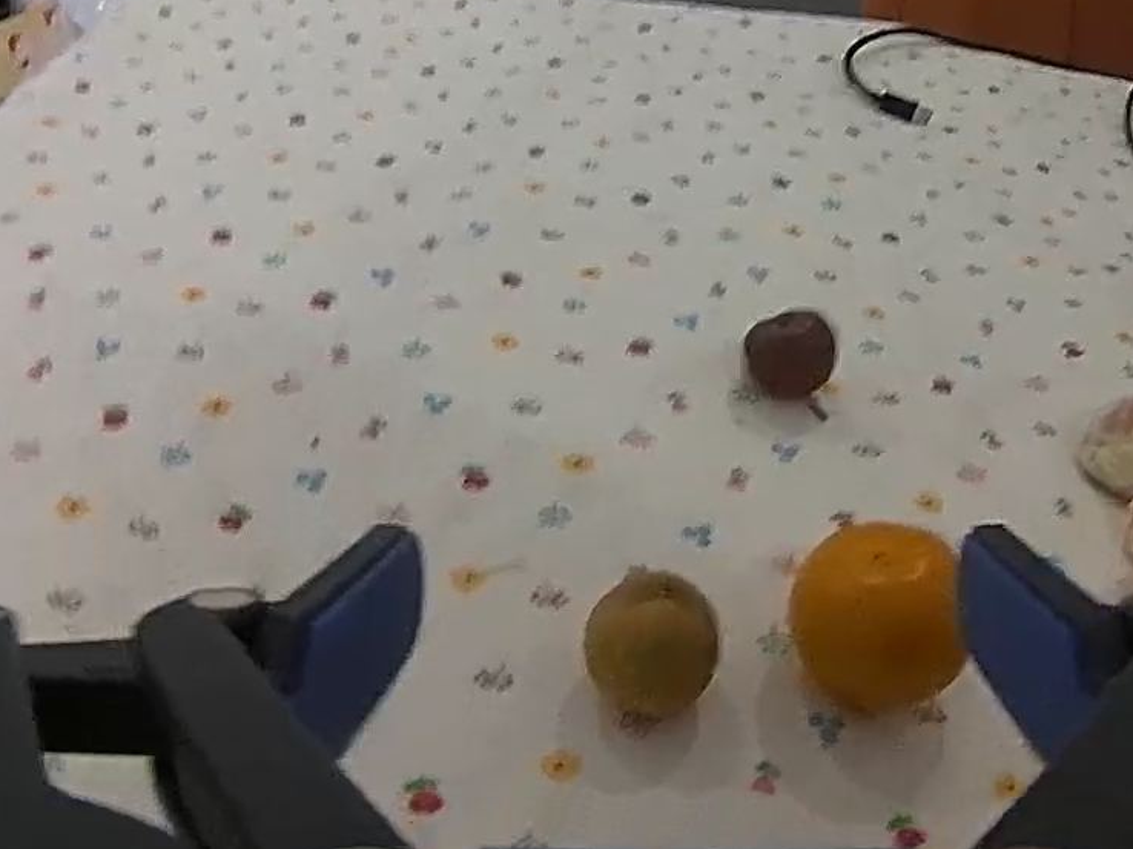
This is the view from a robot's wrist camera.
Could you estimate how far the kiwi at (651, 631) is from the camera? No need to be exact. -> Approximately 0.20 metres.
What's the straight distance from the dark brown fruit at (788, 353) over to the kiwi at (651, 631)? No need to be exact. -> It comes to 0.11 metres.
